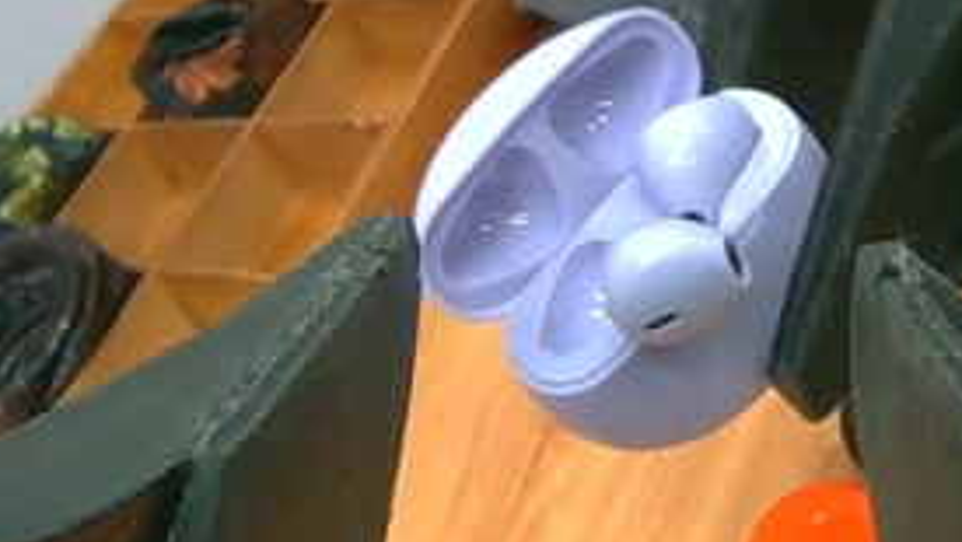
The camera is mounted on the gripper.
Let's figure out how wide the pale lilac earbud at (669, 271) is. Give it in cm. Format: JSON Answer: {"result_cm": 1.7}
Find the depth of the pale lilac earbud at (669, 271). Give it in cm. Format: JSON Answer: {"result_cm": 16.1}
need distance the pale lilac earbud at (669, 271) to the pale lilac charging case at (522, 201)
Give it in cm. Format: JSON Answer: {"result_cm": 2.4}
